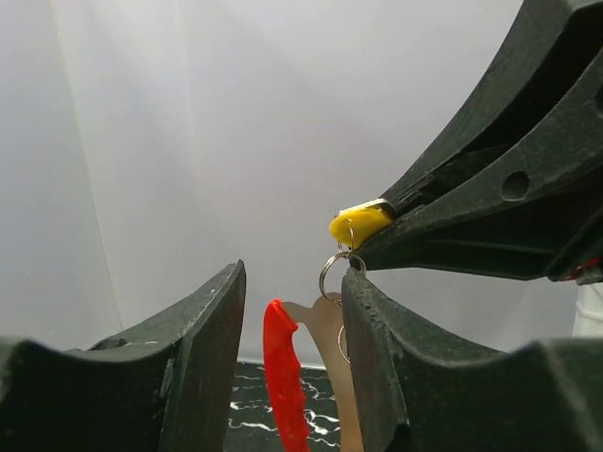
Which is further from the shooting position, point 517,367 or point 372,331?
point 372,331

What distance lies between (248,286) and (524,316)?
0.51 meters

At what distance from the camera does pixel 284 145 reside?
25.08 inches

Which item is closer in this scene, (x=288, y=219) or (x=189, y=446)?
(x=189, y=446)

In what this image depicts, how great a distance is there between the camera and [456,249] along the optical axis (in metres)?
0.16

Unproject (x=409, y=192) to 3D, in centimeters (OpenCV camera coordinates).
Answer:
(4.2, -1.3, 15.2)

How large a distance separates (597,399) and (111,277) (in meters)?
0.91

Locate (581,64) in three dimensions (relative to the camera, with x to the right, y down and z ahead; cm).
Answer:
(8.1, -4.7, 11.2)

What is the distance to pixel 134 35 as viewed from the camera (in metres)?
0.63

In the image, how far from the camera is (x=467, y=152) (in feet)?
0.45

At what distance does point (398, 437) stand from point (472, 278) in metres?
0.67

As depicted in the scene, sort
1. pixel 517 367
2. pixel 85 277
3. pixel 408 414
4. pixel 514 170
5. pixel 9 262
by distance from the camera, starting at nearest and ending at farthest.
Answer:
pixel 517 367 < pixel 408 414 < pixel 514 170 < pixel 9 262 < pixel 85 277

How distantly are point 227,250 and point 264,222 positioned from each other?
3.86 inches

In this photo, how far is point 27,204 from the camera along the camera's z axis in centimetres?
63.1

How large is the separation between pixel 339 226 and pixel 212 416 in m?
0.08

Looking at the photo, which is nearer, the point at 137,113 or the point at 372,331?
the point at 372,331

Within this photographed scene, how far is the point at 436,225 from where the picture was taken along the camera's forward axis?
0.14 metres

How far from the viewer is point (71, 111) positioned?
0.70 meters

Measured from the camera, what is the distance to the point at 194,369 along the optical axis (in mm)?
78

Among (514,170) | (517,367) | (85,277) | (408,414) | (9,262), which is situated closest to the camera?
(517,367)

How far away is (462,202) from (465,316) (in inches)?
25.15

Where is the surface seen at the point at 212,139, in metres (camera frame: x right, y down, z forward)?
(-0.154, -0.149, 0.661)

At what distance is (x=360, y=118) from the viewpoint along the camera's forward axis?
1.962 ft
